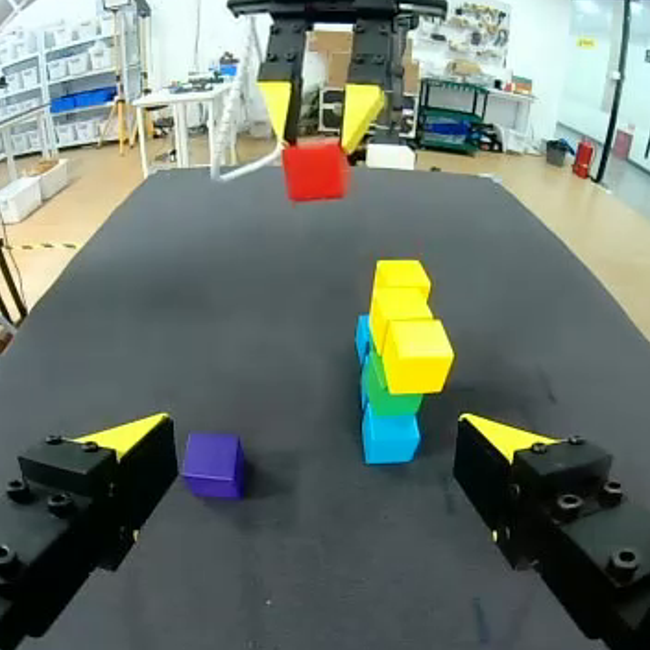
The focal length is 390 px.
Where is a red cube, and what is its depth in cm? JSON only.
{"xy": [314, 163], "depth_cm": 19.9}
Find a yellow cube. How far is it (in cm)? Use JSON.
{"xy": [418, 353], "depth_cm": 19.3}
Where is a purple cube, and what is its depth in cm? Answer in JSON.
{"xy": [213, 468], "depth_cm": 19.1}
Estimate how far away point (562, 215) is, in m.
2.638
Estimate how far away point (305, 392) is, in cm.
27.9
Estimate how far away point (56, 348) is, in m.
0.290
